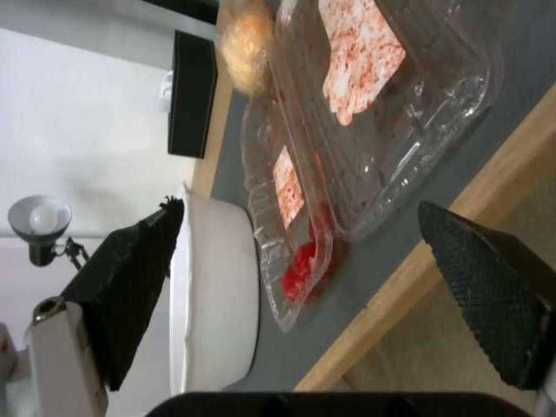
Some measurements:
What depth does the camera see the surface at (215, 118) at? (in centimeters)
It's about 67.4 cm away.

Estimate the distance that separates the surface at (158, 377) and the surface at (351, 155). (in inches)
Somewhere around 42.0 in.

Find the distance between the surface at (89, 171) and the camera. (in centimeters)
It's about 87.5 cm away.

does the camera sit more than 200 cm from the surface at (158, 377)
No.

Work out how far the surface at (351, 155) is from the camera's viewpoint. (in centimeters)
The camera is 20.9 cm from the surface at (351, 155).

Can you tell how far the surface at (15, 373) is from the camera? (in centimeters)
I'd say 6.5 cm.

